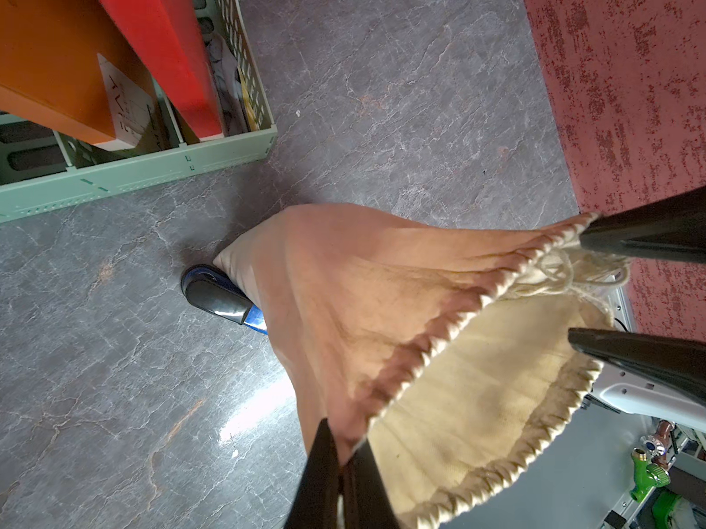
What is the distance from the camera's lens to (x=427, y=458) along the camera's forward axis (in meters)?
0.13

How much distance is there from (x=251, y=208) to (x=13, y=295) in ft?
0.77

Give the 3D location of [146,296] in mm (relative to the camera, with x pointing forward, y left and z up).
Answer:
(313, 224, -32)

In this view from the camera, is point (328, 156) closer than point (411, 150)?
Yes

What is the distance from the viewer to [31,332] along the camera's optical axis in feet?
0.91

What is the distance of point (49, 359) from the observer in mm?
282

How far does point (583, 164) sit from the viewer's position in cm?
61.6

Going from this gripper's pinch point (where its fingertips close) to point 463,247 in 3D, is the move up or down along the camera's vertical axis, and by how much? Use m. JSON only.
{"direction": "up", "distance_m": 0.057}

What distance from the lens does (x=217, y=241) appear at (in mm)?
339

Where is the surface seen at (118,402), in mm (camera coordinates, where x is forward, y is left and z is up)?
(307, 251, -138)

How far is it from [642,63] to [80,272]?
809 millimetres

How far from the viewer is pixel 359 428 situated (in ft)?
0.26

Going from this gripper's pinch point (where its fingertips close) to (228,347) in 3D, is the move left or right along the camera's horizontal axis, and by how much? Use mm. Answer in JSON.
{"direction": "left", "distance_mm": 145}

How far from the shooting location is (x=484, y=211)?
50.0cm

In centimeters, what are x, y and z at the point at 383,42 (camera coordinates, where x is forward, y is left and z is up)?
(41.1, -4.1, 28.7)

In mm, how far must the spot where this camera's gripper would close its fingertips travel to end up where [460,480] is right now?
65

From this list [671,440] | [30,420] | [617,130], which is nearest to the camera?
[30,420]

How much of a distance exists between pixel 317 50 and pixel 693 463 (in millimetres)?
1264

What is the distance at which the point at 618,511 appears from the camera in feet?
2.21

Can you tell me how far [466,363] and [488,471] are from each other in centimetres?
4.7

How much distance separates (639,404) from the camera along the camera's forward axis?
13.67 inches

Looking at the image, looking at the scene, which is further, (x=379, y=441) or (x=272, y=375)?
(x=272, y=375)

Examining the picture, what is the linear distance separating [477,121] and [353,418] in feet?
1.69

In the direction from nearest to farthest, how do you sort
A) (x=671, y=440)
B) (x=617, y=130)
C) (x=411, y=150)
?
(x=411, y=150) < (x=617, y=130) < (x=671, y=440)

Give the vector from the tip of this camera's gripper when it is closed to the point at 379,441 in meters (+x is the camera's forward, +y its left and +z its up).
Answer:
(0.031, -0.015, -0.020)

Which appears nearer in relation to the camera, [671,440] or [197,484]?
[197,484]

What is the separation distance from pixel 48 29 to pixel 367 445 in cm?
26.8
